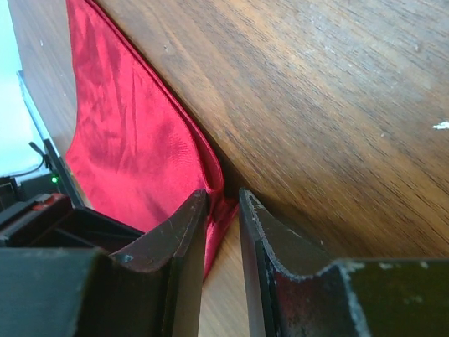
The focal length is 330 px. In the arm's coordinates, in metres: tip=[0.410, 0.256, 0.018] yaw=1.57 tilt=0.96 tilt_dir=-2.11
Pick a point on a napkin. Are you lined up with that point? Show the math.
Napkin: pixel (127, 126)
Where the gripper would land if it went straight down: (238, 188)
Error right in the picture ~ -0.118 m
Error up in the picture ~ -0.002 m
Picture right, in the arm's axes = (cos(yaw), sin(yaw)) = (cos(1.57), sin(1.57)) = (0.001, 1.000)
Picture up, in the arm's axes = (-sin(yaw), cos(yaw)) = (-1.000, 0.001)
Move = error right * picture right + error up * picture up = -0.118 * (0.001, 1.000) + (-0.002) * (-1.000, 0.001) = (0.002, -0.118) m
Goal = tip + move = (0.410, 0.256) + (0.002, -0.118) = (0.412, 0.138) m
Length of the move = sqrt(0.002**2 + (-0.118)**2) = 0.118 m
Lined up (within 0.02 m)? 0.118 >= 0.02, so no
